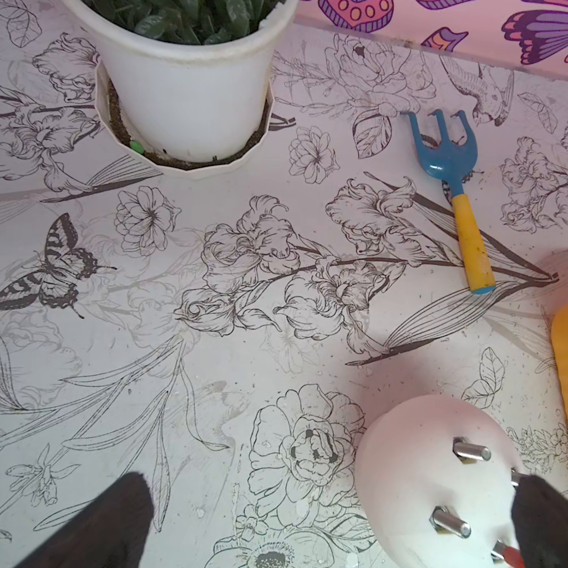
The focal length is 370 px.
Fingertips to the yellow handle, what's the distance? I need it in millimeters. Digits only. 336
